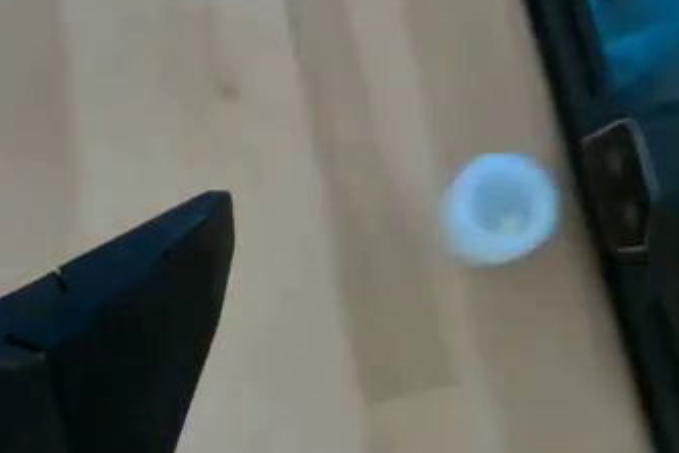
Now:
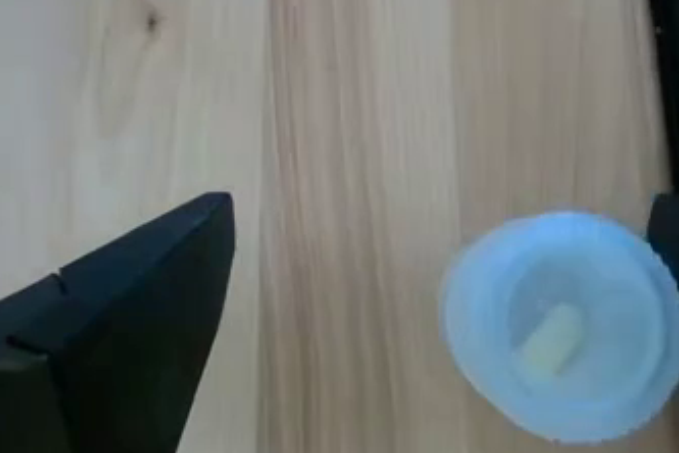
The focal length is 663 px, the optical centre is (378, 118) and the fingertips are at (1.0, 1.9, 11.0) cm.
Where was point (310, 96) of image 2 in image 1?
[336, 121]
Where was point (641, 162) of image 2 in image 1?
[538, 120]
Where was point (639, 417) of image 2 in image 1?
[540, 237]
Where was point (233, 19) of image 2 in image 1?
[279, 81]
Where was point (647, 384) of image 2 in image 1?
[544, 224]
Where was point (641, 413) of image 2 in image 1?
[541, 235]
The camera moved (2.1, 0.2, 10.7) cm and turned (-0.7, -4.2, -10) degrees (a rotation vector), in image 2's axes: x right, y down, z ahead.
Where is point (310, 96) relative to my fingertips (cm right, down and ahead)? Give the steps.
Match in image 1: (336, 121)
Lens distortion: small
Corrected for the turn = (336, 121) rotated by (0.7, 4.2, 10) degrees = (385, 110)
Disparity in x = 385 - 310 = 75 px
Pixels from centre = 385 - 378 = 7 px
Depth = (focal length * move right - pixels from centre * move ahead) / disparity = (663 * 2.1 - 7 * 10.7) / 75 = (1392.3 - 74.9) / 75 = 1317.4 / 75 = 17.6 cm
Right of the camera = (x - centre x) * depth / focal length = (310 - 378) * 17.6 / 663 = -1.8 cm
Down from the camera = (y - centre y) * depth / focal length = (96 - 118) * 17.6 / 663 = -0.6 cm
From the fingertips = (right, down, depth) - fingertips = (-1.8, -0.6, 17.6) - (1.0, 1.9, 11.0) = (-2.8, -2.5, 6.6) cm
Is that point where the fingertips would close? no
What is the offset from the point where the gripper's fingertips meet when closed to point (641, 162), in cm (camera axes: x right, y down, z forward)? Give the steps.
Match in image 1: (538, 120)
Lens distortion: small
Corrected for the turn = (538, 120) rotated by (0.7, 4.2, 10) degrees = (588, 145)
Disparity in x = 588 - 641 = -53 px
Pixels from centre = 588 - 378 = 210 px
Depth = (focal length * move right - pixels from centre * move ahead) / disparity = (663 * 2.1 - 210 * 10.7) / (-53) = (1392.3 - 2247) / (-53) = -854.7 / (-53) = 16.1 cm
Right of the camera = (x - centre x) * depth / focal length = (641 - 378) * 16.1 / 663 = 6.4 cm
Down from the camera = (y - centre y) * depth / focal length = (162 - 118) * 16.1 / 663 = 1.1 cm
From the fingertips = (right, down, depth) - fingertips = (6.4, 1.1, 16.1) - (1.0, 1.9, 11.0) = (5.4, -0.8, 5.1) cm
Is that point where the fingertips would close? no
